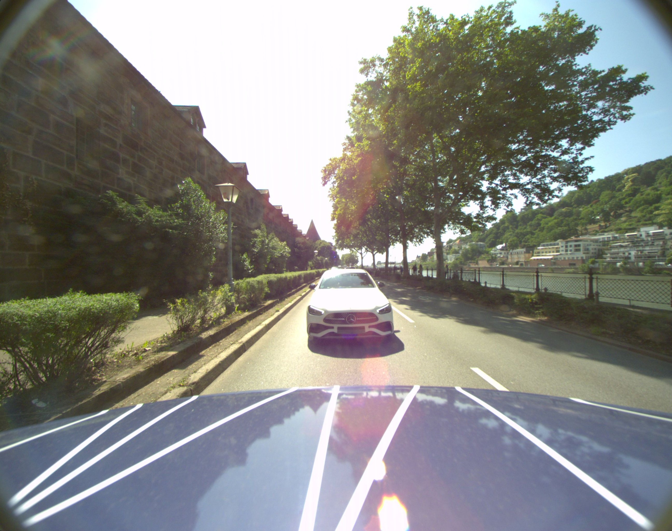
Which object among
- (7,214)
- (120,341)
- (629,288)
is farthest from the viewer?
(629,288)

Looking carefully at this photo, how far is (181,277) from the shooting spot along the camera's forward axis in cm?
929

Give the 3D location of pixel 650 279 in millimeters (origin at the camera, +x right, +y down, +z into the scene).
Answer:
(10039, 349, 7557)

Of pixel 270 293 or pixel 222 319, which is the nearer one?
pixel 222 319

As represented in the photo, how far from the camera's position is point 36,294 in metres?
6.10

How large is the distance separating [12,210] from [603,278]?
59.9 feet

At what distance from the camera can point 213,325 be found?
545cm

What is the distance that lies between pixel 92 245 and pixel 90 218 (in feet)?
3.08

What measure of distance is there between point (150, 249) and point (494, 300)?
12.5 meters

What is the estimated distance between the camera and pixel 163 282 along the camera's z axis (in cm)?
831

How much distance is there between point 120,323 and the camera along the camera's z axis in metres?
2.65

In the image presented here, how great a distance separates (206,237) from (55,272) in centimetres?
454

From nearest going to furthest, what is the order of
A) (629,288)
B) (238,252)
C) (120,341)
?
1. (120,341)
2. (629,288)
3. (238,252)

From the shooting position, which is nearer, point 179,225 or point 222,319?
point 222,319

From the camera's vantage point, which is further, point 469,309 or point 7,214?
point 469,309

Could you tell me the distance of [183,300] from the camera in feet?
32.0

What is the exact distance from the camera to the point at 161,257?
839cm

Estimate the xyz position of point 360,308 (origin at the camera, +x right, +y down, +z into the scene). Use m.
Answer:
(0.47, 0.81, 4.74)

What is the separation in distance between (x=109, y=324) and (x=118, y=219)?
629cm

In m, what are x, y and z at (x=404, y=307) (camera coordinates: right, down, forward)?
(2.63, 1.57, 9.31)

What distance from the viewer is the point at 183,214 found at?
9.06 m

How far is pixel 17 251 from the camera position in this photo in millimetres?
5763

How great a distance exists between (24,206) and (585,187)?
24.7m
